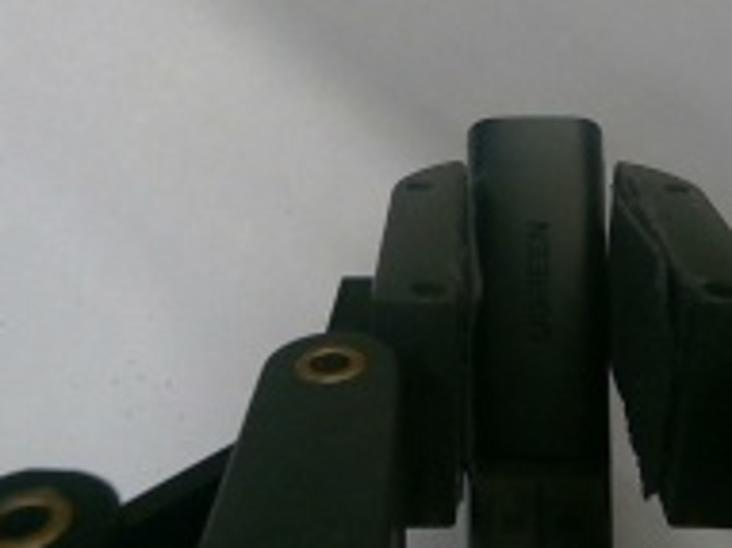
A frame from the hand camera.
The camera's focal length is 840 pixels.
quick q: the spot at pixel [193, 270] farther from cam than the small black block located at [538, 331]?
Yes
What's the z-distance of the spot at pixel [47, 354] from the camera? Report lengths in inches. No need to be exact.
6 in
Between the spot at pixel [32, 488] and the small black block located at [538, 331], how far is it? Report lengths in inches. No need to be exact.
2 in
How far is the spot at pixel [320, 205] away from the spot at pixel [132, 51]? Report lengths in inches. No need to be exact.
2 in
Checking: how far is the spot at pixel [193, 270] from the spot at pixel [634, 143]? Report lengths in inches. No need to be exact.
3 in
